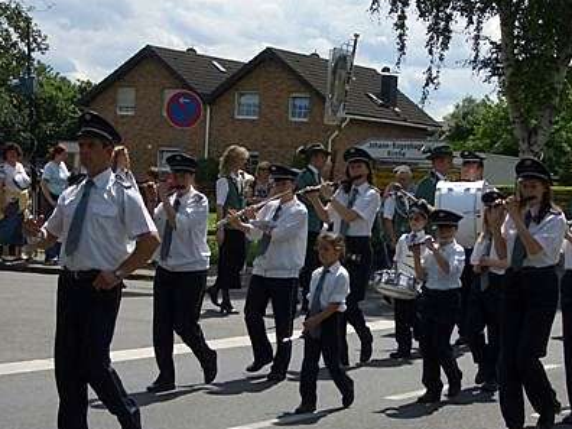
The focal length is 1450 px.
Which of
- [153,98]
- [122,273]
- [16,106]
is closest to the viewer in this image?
[122,273]

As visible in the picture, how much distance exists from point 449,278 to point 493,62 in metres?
16.8

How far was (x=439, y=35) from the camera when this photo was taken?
27134mm

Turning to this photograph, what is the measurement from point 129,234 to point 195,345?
340 centimetres

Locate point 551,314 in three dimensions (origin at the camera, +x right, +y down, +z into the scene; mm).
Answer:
(1814, 681, 9878)

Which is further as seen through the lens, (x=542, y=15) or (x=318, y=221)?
(x=542, y=15)

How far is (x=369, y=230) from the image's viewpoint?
13.7 metres

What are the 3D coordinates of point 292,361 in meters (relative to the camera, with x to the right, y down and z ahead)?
(0.06, 1.40, 13.77)

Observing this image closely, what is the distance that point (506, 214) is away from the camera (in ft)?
34.4

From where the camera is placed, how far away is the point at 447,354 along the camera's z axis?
37.6ft

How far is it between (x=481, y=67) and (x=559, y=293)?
17944 millimetres

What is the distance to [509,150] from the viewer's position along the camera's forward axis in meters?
68.7

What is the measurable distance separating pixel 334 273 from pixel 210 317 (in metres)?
6.34

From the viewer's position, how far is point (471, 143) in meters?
74.6

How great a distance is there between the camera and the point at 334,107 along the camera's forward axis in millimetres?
23830

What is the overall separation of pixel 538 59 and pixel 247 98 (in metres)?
41.5

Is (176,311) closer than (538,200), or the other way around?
(538,200)

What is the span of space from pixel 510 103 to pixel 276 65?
40.2 meters

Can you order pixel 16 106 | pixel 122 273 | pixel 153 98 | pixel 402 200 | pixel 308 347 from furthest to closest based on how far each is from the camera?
pixel 153 98
pixel 16 106
pixel 402 200
pixel 308 347
pixel 122 273

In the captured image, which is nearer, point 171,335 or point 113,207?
point 113,207

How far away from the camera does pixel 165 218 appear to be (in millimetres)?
11933

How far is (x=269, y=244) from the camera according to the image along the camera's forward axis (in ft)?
41.1

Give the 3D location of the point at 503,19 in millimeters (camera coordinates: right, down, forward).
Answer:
(3981, -3569, 26630)
